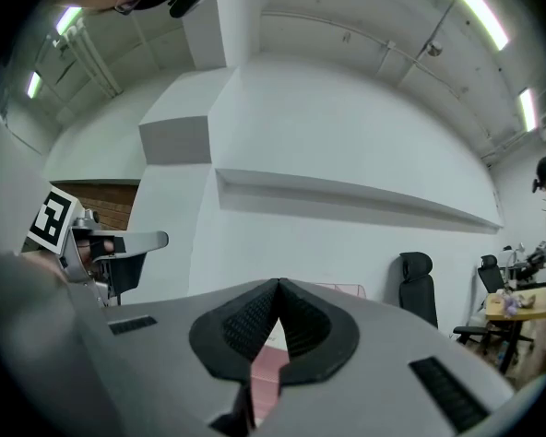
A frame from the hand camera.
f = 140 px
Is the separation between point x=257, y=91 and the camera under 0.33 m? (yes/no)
no
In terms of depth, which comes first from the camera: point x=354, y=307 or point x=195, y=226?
point x=354, y=307
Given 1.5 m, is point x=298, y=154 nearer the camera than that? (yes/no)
yes
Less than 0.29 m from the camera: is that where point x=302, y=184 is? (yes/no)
no
